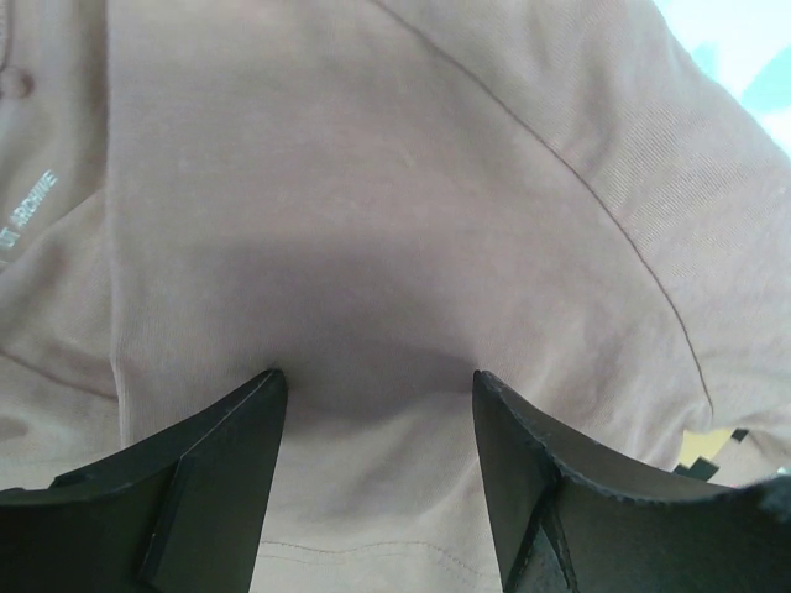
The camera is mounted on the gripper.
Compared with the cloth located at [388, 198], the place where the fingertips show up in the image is lower.
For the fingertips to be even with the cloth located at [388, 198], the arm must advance 0.03 m.
